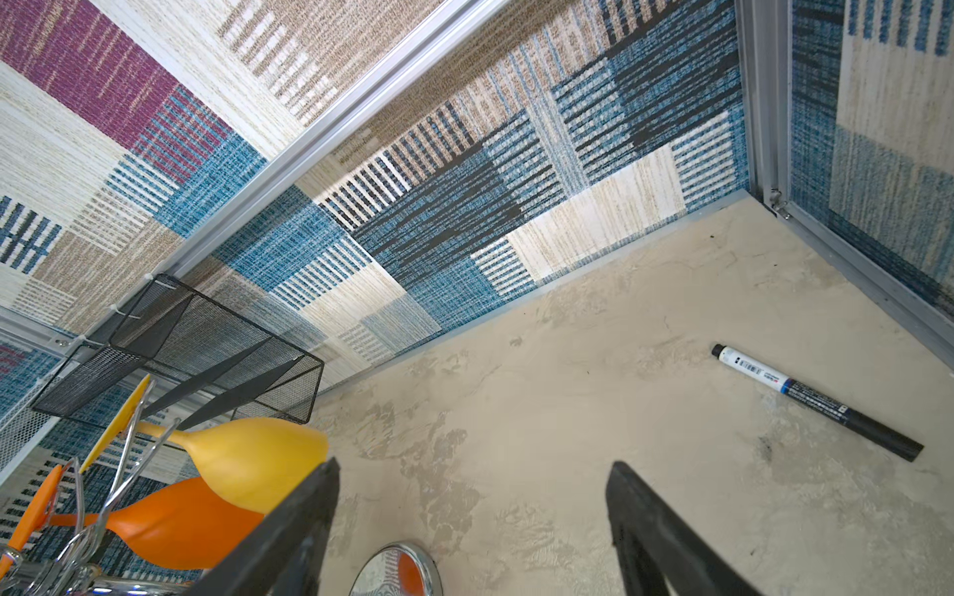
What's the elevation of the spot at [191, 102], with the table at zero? About 0.480 m.
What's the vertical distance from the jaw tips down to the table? About 0.318 m.
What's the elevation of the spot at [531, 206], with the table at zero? About 0.124 m.
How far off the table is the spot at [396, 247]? About 0.184 m.
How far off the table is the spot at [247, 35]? About 0.479 m.
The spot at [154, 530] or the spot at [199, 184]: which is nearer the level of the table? The spot at [154, 530].
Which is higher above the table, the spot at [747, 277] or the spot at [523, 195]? The spot at [523, 195].
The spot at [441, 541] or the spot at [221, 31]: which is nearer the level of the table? The spot at [441, 541].
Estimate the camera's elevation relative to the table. About 0.403 m.
